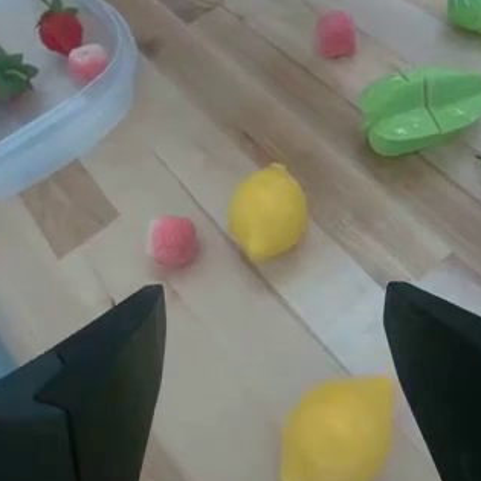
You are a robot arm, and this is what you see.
What's the actual width across the yellow lemon at (269,211)? Give it in centimetres. Just the number.
=> 4.4
What's the distance from my viewpoint to the tupperware? Give it in centimetres. Just the number.
=> 31.3
Of the small red strawberry at (60,25) and the yellow lemon at (269,211), which one is farther from the camera?
=> small red strawberry
